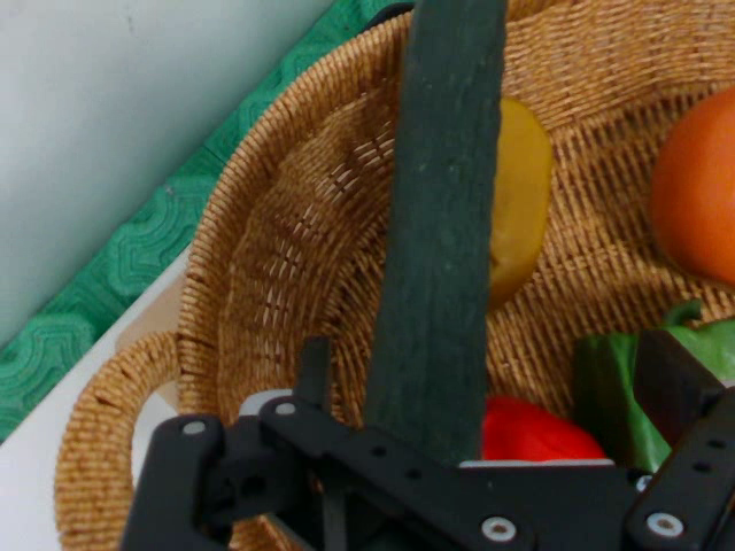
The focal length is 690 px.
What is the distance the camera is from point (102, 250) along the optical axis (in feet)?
1.918

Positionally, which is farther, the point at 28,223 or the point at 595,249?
the point at 28,223

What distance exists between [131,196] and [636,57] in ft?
1.354

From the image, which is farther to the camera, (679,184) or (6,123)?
(6,123)

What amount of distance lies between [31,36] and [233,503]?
369mm

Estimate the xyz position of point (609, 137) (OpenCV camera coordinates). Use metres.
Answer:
(0.112, -0.064, 0.324)

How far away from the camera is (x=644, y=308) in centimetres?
30.9

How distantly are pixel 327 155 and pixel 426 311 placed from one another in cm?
10.9

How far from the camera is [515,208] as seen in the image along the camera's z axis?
0.868 ft

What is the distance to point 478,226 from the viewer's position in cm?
21.3

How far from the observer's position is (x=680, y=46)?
319mm

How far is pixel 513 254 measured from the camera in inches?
10.39

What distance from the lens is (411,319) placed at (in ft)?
0.683

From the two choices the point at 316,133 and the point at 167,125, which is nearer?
the point at 316,133

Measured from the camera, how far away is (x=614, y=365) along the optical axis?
0.255 metres

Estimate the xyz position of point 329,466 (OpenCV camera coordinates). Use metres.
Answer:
(-0.007, 0.033, 0.119)

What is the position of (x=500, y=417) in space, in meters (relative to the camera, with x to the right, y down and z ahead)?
(0.047, 0.051, 0.250)

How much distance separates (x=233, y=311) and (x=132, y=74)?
0.287 meters

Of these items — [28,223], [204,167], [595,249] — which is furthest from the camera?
[204,167]

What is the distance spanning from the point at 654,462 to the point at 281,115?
18.0 cm

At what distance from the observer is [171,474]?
4.53 inches

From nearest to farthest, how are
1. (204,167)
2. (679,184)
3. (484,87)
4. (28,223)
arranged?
(484,87), (679,184), (28,223), (204,167)

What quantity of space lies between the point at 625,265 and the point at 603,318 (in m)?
0.026
